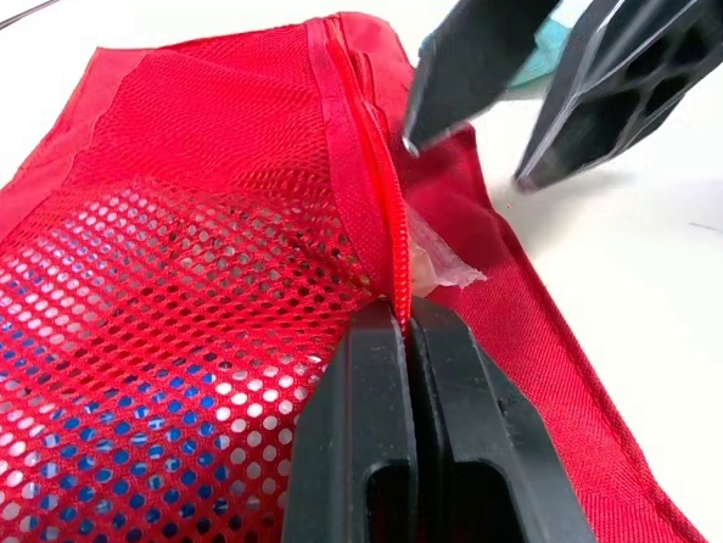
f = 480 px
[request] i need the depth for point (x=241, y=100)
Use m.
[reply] Approximately 0.170 m.
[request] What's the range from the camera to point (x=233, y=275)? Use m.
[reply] Its depth is about 0.119 m.
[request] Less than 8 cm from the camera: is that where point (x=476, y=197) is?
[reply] No
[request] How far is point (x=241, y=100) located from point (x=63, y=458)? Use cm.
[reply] About 12.8 cm apart.
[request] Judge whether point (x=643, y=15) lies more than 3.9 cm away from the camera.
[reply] Yes
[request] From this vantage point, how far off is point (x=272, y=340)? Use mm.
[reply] About 99 mm.
